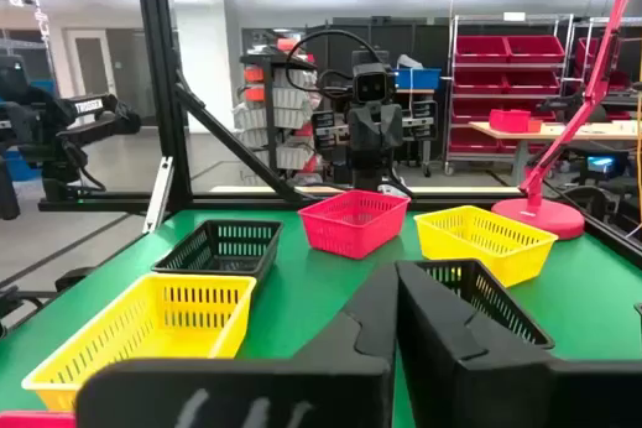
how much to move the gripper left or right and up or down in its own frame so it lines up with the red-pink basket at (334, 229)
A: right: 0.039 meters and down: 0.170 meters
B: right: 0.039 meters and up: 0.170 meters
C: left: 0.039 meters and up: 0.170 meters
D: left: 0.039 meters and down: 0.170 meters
D
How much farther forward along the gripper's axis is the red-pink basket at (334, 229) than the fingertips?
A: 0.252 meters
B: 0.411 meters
B
